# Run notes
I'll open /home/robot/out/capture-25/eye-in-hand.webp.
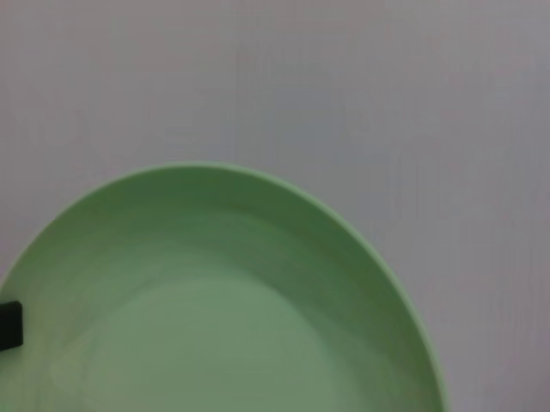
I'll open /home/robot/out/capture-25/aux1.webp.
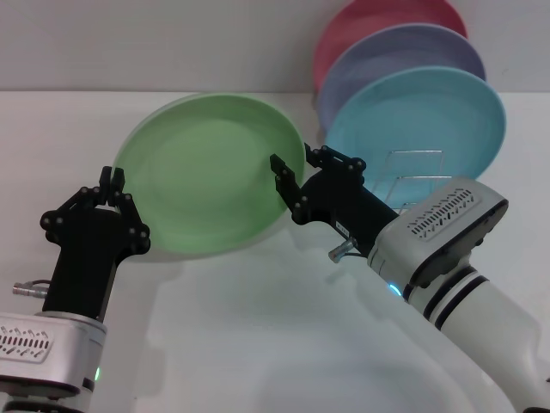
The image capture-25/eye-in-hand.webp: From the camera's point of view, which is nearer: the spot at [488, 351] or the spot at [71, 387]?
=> The spot at [71, 387].
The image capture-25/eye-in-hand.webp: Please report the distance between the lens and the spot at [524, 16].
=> About 27.9 cm.
